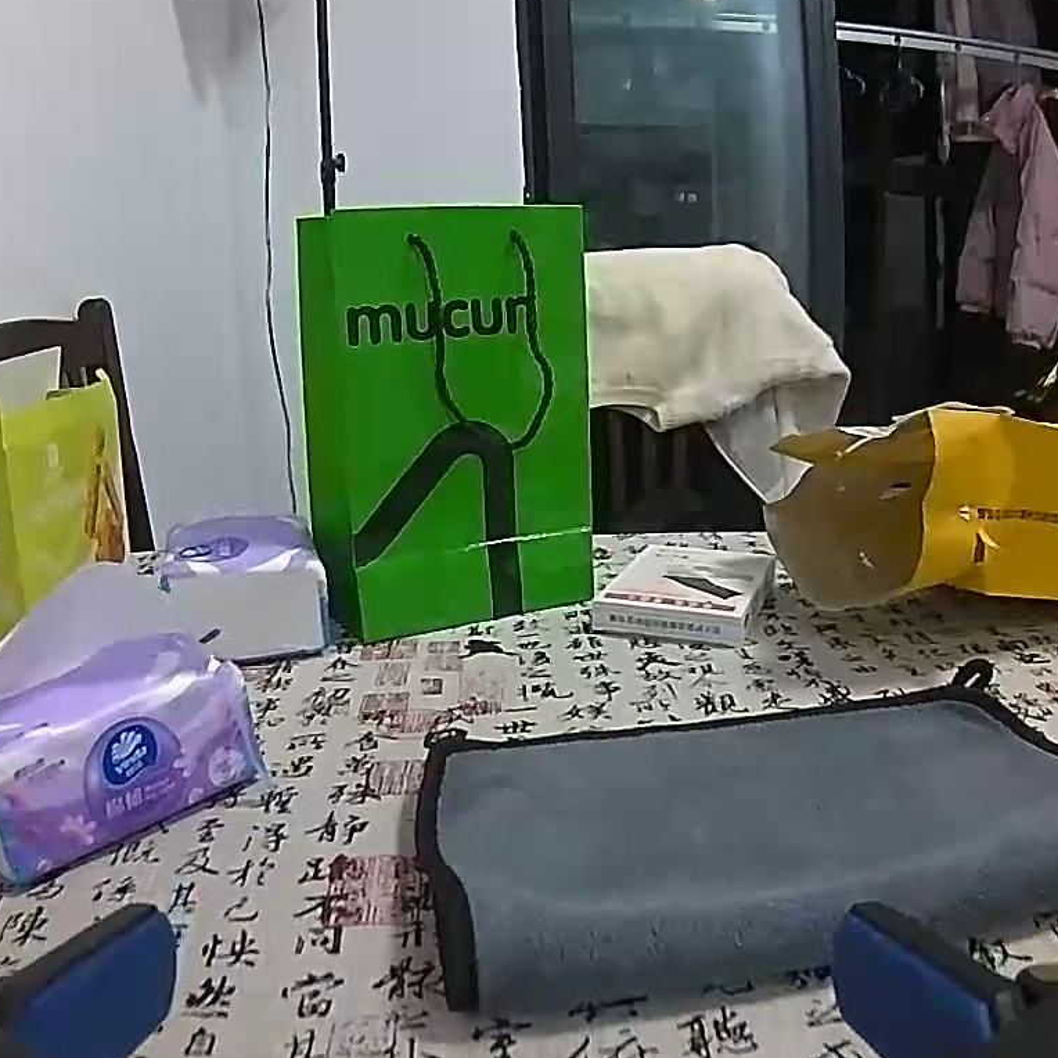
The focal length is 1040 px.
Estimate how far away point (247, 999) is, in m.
0.338
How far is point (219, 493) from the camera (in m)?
1.816
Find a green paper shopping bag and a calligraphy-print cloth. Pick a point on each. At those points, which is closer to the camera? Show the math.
Green paper shopping bag: pixel (446, 326), depth: about 61.9 cm
Calligraphy-print cloth: pixel (308, 1057), depth: about 31.2 cm
Comparison: 31.2 < 61.9
Closer to the camera: calligraphy-print cloth
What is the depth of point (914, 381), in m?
3.523
